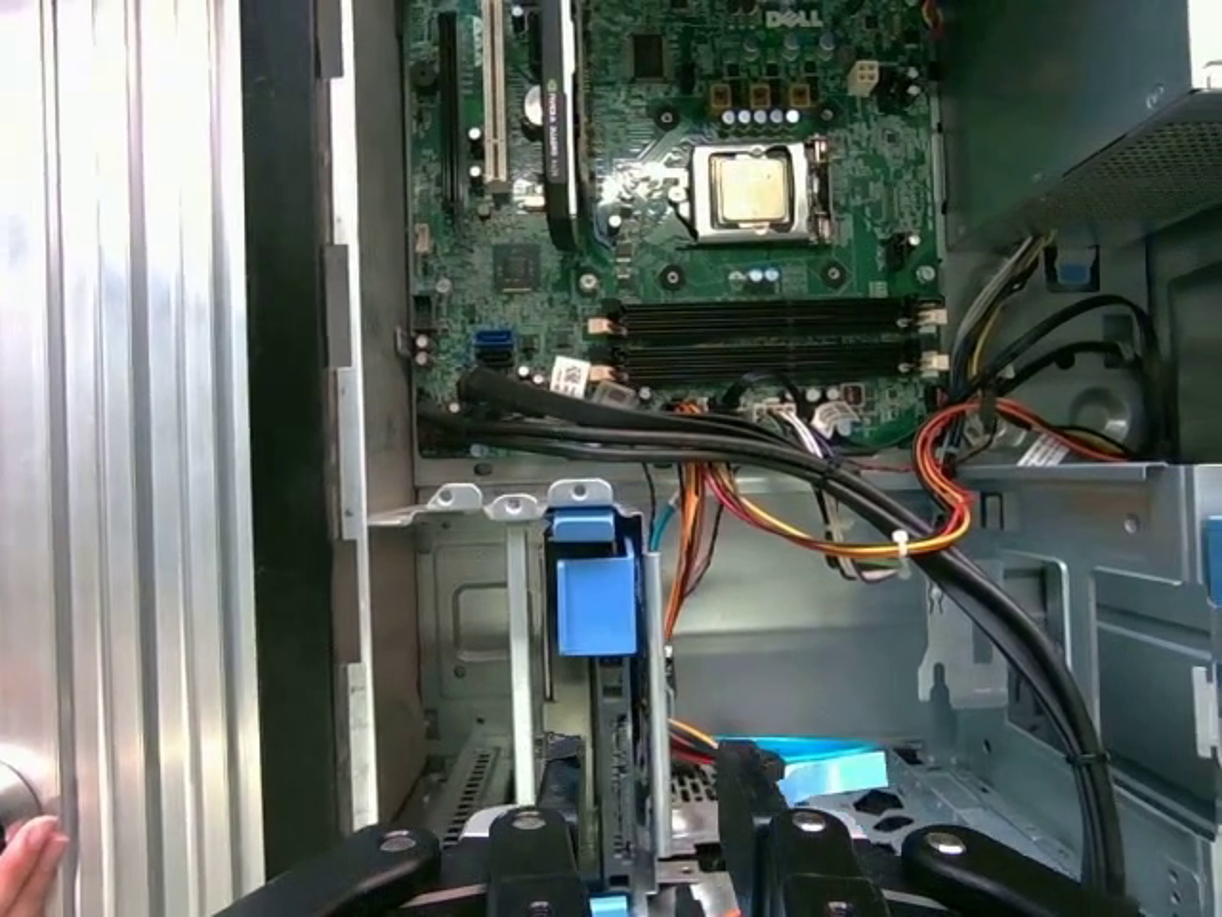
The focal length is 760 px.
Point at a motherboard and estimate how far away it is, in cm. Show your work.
Location: (705, 191)
Endpoints: (409, 222), (934, 222)
Size in pixels = 934 - 409 = 525 px
Actual size ≈ 24.4 cm
Distance = focal length * actual size / size in pixels = 760 * 24.4 / 525 = 35.3 cm
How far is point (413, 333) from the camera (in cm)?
34.3
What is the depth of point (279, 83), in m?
0.188
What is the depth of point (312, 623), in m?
0.186
